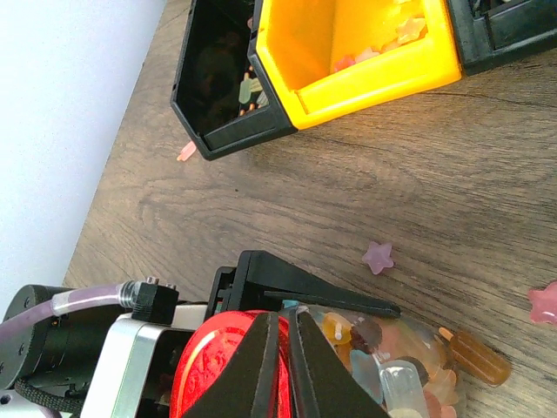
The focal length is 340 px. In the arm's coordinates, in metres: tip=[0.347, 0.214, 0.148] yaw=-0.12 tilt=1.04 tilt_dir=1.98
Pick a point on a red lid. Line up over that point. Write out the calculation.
Red lid: pixel (210, 348)
Spot straight below the gripper: (394, 339)
Offset right in the image ~ -0.034 m
Offset up in the image ~ -0.005 m
Image right, in the arm's axes = (cos(yaw), sin(yaw)) = (cos(-0.12), sin(-0.12)) = (0.993, -0.120)
Image up, in the arm's axes = (-sin(yaw), cos(yaw)) = (0.120, 0.993)
Move = offset right * image right + offset up * image up = -0.034 * (0.993, -0.120) + (-0.005) * (0.120, 0.993) = (-0.034, -0.001) m
New position = tip + move = (0.347, 0.214) + (-0.034, -0.001) = (0.313, 0.213) m
Distance to move = sqrt((-0.034)**2 + (-0.001)**2) = 0.034 m
Lined up before moving (within 0.02 m)? 0.034 >= 0.02, so no
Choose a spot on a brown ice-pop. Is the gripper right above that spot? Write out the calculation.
Brown ice-pop: pixel (479, 360)
Spot straight below the gripper: (394, 339)
Offset right in the image ~ 0.018 m
Offset up in the image ~ -0.010 m
Image right, in the arm's axes = (cos(yaw), sin(yaw)) = (cos(-0.12), sin(-0.12)) = (0.993, -0.120)
Image up, in the arm's axes = (-sin(yaw), cos(yaw)) = (0.120, 0.993)
Move = offset right * image right + offset up * image up = 0.018 * (0.993, -0.120) + (-0.010) * (0.120, 0.993) = (0.017, -0.012) m
New position = tip + move = (0.347, 0.214) + (0.017, -0.012) = (0.364, 0.202) m
Distance to move = sqrt(0.017**2 + (-0.012)**2) = 0.021 m
Lined up (within 0.02 m)? 0.021 >= 0.02, so no
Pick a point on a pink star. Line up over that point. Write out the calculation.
Pink star: pixel (544, 300)
Spot straight below the gripper: (394, 339)
Offset right in the image ~ 0.051 m
Offset up in the image ~ 0.017 m
Image right, in the arm's axes = (cos(yaw), sin(yaw)) = (cos(-0.12), sin(-0.12)) = (0.993, -0.120)
Image up, in the arm's axes = (-sin(yaw), cos(yaw)) = (0.120, 0.993)
Move = offset right * image right + offset up * image up = 0.051 * (0.993, -0.120) + 0.017 * (0.120, 0.993) = (0.053, 0.011) m
New position = tip + move = (0.347, 0.214) + (0.053, 0.011) = (0.400, 0.225) m
Distance to move = sqrt(0.053**2 + 0.011**2) = 0.054 m
Lined up before moving (within 0.02 m)? 0.054 >= 0.02, so no
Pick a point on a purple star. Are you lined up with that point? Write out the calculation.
Purple star: pixel (378, 259)
Spot straight below the gripper: (394, 339)
Offset right in the image ~ -0.028 m
Offset up in the image ~ 0.051 m
Image right, in the arm's axes = (cos(yaw), sin(yaw)) = (cos(-0.12), sin(-0.12)) = (0.993, -0.120)
Image up, in the arm's axes = (-sin(yaw), cos(yaw)) = (0.120, 0.993)
Move = offset right * image right + offset up * image up = -0.028 * (0.993, -0.120) + 0.051 * (0.120, 0.993) = (-0.022, 0.054) m
New position = tip + move = (0.347, 0.214) + (-0.022, 0.054) = (0.325, 0.268) m
Distance to move = sqrt((-0.022)**2 + 0.054**2) = 0.058 m
Lined up (within 0.02 m)? 0.058 >= 0.02, so no
